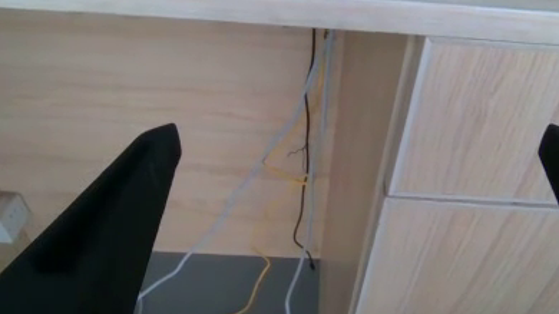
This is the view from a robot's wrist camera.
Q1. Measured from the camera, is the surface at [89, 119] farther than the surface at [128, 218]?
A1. Yes.

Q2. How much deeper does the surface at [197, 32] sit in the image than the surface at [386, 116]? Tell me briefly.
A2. 0.488 meters more distance.

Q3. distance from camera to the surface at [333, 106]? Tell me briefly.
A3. Close to 0.841 meters.

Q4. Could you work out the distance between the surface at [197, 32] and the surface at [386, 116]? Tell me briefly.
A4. Somewhere around 0.559 meters.

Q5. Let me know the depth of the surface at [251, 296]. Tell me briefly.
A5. It's about 1.128 meters away.

